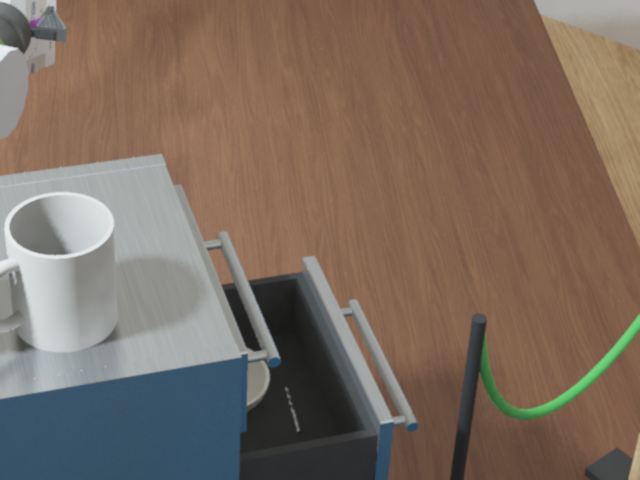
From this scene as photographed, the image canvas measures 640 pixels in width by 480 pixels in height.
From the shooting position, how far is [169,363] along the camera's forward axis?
3.881ft

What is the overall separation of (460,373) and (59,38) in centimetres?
63.1

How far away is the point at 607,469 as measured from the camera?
1.840 metres

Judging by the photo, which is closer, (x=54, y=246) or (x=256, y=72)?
(x=54, y=246)

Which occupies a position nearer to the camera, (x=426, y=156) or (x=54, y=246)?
(x=54, y=246)

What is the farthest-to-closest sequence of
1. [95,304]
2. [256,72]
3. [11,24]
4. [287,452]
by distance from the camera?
[256,72] > [11,24] > [287,452] > [95,304]

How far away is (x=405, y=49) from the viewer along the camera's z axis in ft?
8.440

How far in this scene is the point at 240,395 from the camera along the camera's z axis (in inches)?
47.88

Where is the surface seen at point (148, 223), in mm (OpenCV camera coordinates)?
(-141, -14, 1315)

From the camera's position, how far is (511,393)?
1954 millimetres

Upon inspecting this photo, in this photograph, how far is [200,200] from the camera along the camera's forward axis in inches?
87.87

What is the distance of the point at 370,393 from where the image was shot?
4.408 ft

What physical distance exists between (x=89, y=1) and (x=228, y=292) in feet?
4.240

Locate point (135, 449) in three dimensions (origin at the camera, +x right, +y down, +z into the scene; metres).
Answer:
(-0.140, 0.159, 1.218)

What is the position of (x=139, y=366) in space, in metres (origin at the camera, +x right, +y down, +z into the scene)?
(-0.133, 0.093, 1.179)

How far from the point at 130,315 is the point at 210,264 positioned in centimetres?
10.4

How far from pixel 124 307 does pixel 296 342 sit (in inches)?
12.38

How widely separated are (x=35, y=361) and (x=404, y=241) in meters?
1.056

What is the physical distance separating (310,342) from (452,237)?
0.754 m

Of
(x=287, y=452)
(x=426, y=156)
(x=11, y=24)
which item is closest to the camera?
(x=287, y=452)

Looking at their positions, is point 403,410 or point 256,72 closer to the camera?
point 403,410

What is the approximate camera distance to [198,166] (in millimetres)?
2295

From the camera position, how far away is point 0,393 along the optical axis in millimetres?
1150
